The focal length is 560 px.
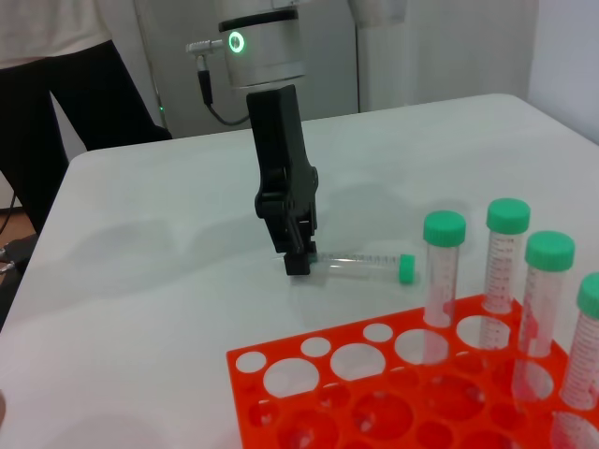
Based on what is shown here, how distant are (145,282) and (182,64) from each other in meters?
1.667

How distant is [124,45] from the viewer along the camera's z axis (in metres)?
1.953

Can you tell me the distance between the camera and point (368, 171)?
0.679 m

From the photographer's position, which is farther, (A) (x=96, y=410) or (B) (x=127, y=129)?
(B) (x=127, y=129)

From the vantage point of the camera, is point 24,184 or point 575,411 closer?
point 575,411

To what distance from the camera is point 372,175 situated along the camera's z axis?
0.671 metres

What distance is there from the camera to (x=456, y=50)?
1.131m

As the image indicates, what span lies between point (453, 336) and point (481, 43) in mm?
835

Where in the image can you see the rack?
[309,375]

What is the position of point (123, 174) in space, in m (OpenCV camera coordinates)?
(-0.225, -0.064, 0.701)

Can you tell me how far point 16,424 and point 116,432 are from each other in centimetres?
7.0

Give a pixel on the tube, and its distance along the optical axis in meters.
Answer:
(360,265), 0.516 meters

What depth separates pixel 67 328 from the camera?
1.511ft

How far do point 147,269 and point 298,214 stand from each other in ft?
0.522

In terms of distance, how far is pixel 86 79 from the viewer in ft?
4.502

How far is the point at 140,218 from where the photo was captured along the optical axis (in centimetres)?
60.8

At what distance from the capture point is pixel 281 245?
0.475 meters

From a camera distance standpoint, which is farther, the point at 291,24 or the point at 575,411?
the point at 291,24

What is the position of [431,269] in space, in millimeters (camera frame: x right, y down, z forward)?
(69, 24, 312)
